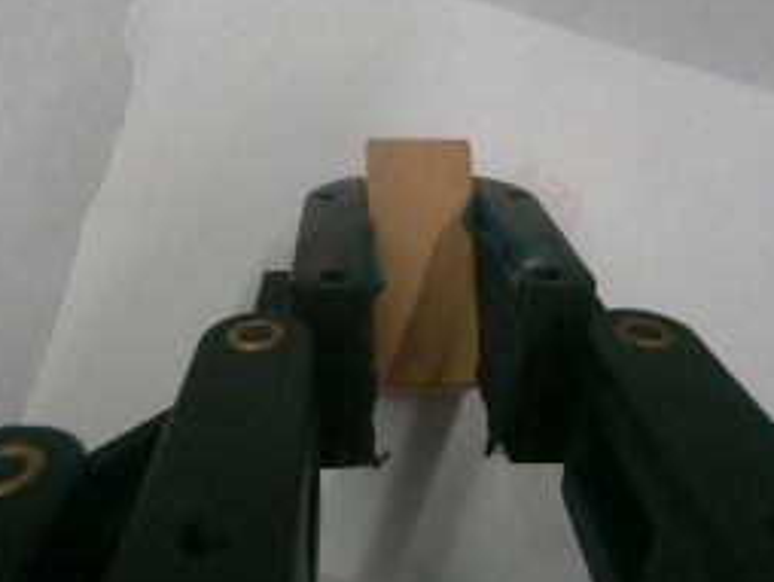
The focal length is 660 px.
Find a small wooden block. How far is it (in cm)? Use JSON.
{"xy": [422, 281], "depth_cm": 9.9}
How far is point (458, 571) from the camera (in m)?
0.10
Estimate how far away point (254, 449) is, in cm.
6.1
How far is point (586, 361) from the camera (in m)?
0.08
